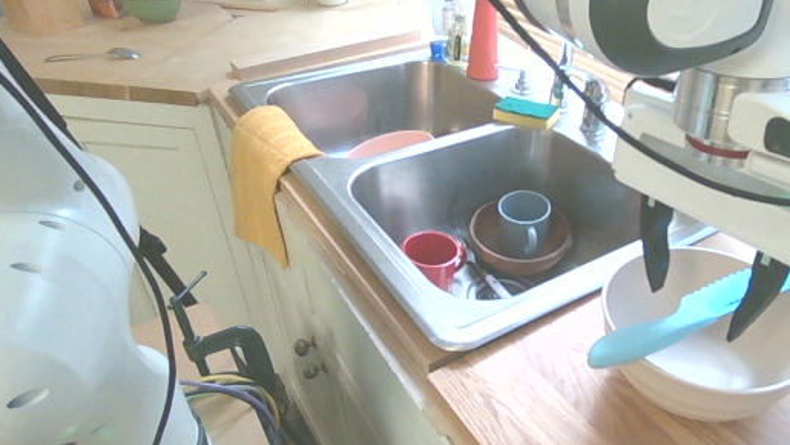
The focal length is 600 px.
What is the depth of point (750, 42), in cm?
34.9
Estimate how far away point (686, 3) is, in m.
0.32
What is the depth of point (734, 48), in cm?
34.7
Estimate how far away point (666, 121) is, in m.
0.46
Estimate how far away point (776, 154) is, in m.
0.39
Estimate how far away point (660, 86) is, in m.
0.47
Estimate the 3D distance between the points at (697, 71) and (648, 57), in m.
0.08
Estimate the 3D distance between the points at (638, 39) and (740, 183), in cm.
15.7
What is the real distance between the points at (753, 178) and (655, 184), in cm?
8.7
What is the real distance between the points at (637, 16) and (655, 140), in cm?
17.7
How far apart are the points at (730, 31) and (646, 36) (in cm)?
4.9
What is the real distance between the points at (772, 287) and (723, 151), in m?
0.12
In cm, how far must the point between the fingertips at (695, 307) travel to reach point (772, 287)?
7.9
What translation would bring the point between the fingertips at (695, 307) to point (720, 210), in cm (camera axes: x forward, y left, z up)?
-7.7, 1.1, 8.1
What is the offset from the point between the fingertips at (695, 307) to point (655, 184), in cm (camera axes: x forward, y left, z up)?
-3.2, 4.5, 10.4
